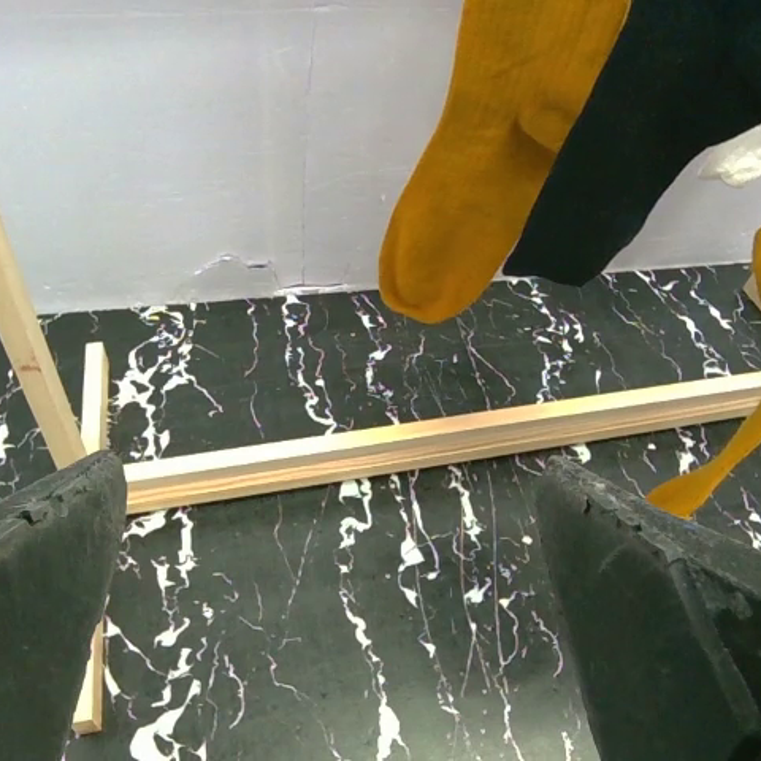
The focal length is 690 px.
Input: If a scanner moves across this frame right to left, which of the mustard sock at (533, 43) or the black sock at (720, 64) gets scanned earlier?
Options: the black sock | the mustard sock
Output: the black sock
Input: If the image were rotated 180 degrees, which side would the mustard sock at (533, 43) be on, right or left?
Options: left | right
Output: left
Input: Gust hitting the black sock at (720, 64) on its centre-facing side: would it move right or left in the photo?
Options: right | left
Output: right
